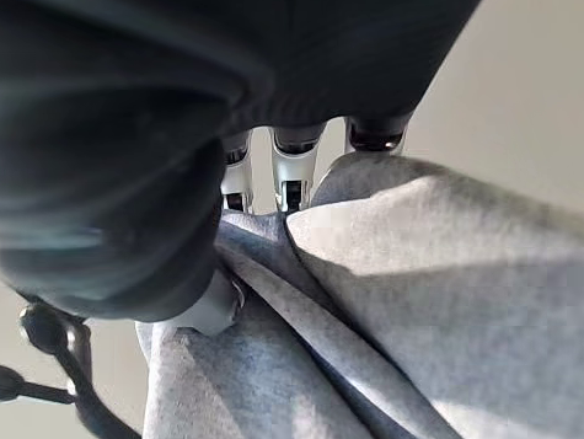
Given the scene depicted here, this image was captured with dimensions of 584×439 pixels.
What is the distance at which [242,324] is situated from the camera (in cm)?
9.4

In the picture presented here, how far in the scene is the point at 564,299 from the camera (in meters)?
0.07

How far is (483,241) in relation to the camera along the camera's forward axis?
84 mm

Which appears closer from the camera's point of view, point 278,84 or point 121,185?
point 121,185

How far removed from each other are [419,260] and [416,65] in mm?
42

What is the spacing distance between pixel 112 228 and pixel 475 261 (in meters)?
0.07

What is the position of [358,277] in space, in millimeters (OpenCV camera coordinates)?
(15, 14, 92)

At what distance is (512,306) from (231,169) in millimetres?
93

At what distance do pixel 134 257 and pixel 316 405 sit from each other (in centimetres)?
5.1

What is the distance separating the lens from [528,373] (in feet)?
0.24

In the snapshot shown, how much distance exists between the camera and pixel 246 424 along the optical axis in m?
0.09

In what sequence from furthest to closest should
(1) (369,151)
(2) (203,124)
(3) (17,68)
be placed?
(1) (369,151), (2) (203,124), (3) (17,68)

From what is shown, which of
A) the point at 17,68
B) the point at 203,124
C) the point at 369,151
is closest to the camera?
the point at 17,68

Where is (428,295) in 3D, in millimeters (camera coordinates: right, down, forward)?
(29, 17, 87)

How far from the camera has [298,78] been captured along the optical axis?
85 mm

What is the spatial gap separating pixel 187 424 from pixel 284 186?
0.294ft

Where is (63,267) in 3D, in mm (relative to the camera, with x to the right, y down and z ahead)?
(-42, 9, 67)

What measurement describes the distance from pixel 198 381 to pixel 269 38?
2.96 inches

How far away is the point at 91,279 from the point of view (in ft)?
0.23

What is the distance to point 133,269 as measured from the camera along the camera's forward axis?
7.1 cm

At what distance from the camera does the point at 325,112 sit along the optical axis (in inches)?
3.99

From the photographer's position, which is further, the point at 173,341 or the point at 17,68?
the point at 173,341
